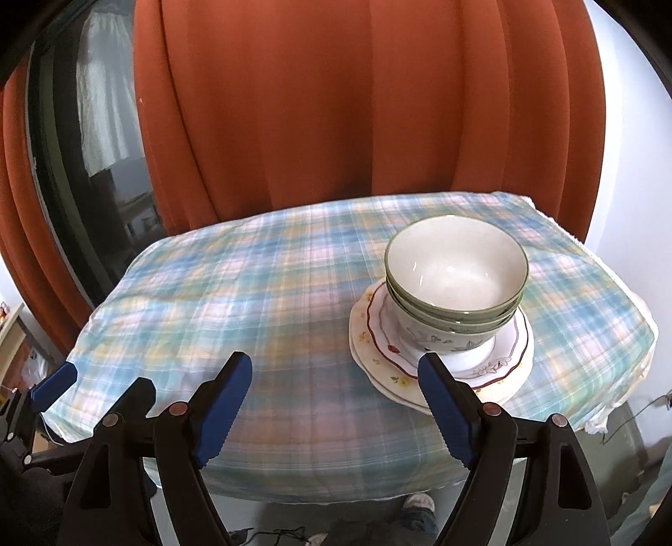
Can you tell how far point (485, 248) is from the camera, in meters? 0.220 meters
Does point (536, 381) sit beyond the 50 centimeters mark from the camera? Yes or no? no
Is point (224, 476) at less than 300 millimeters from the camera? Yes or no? yes
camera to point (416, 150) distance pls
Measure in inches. 22.4 inches
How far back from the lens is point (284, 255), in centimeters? 47.6 centimeters
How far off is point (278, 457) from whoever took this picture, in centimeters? 19.7 centimeters
